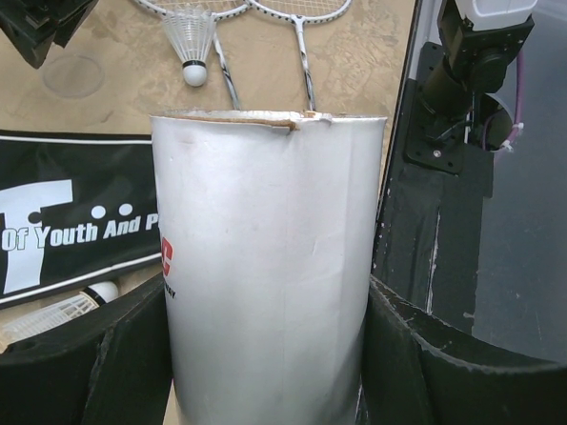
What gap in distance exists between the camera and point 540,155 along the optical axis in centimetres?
46.2

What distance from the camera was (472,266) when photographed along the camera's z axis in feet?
1.278

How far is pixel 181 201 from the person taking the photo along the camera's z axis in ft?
0.273

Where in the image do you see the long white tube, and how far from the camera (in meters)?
(271, 269), 0.081 meters

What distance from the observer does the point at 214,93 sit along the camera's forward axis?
433mm

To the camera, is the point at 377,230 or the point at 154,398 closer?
the point at 154,398

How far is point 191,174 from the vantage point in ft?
0.261

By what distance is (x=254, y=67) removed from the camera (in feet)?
1.499

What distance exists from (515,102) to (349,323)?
0.530m

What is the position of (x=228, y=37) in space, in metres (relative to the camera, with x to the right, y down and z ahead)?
(-0.070, -0.221, 0.469)

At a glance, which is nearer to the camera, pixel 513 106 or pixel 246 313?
pixel 246 313

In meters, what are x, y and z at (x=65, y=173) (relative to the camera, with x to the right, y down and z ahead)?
(-0.206, -0.036, 0.352)

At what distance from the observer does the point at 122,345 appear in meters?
0.086

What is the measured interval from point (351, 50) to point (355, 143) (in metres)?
0.466

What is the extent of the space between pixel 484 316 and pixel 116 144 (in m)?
0.406

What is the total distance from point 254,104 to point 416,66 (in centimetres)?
22.9

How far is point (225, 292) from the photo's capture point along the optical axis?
84mm

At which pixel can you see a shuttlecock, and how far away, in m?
(192,35), 0.413 m

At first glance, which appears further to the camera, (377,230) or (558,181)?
(558,181)
